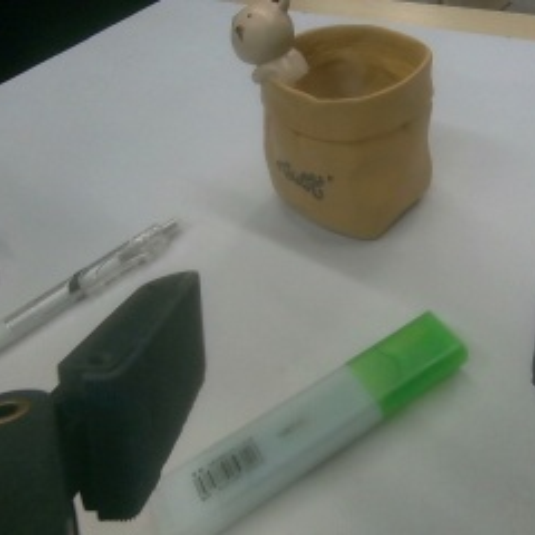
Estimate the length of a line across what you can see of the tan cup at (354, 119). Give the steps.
Actual size ≈ 7.4 cm
Edges: (264, 117), (429, 122)
Size in pixels = √((429 - 264)² + (122 - 117)²) = 165 px
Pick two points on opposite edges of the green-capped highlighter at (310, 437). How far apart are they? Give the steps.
Actual size ≈ 2.3 cm
Edges: (286, 401), (324, 458)
Size in pixels = √((324 - 286)² + (458 - 401)²) = 69 px
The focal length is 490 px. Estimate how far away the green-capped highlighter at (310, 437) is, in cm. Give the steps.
Depth = focal length · actual size / size in pixels = 490 · 2.3 / 69 = 16.3 cm
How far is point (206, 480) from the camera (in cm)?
15.5
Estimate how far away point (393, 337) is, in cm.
18.1
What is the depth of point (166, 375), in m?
0.081
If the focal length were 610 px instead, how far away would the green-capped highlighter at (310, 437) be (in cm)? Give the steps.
Depth = focal length · actual size / size in pixels = 610 · 2.3 / 69 = 20.3 cm
